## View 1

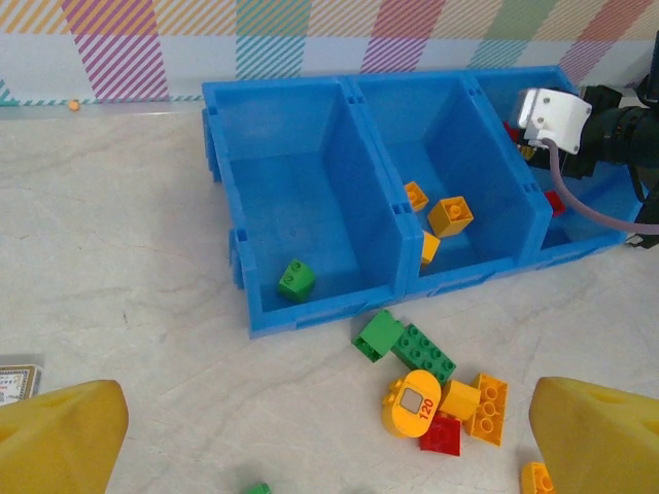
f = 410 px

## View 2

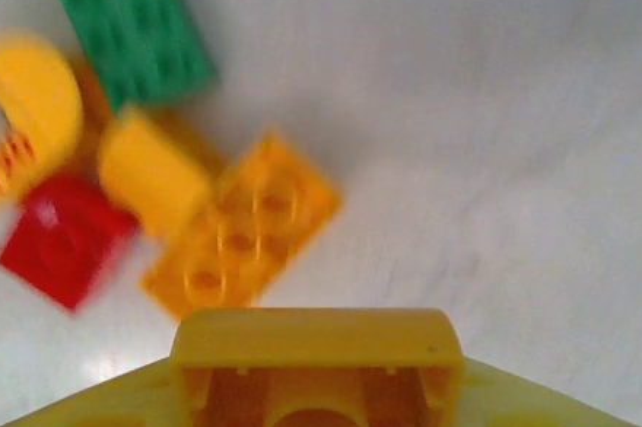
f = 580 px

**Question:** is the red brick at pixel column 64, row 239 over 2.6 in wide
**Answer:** Nope

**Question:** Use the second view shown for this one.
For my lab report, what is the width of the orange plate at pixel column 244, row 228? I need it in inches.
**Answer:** 1.2

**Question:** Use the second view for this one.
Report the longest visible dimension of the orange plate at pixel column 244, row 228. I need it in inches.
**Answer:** 2.5

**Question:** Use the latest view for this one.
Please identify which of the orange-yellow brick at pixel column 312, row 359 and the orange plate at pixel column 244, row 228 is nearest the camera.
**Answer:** orange-yellow brick

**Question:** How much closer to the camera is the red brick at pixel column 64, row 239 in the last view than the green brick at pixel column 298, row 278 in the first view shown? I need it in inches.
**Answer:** 9.1

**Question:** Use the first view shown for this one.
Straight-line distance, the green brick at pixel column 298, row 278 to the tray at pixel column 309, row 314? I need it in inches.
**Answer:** 2.0

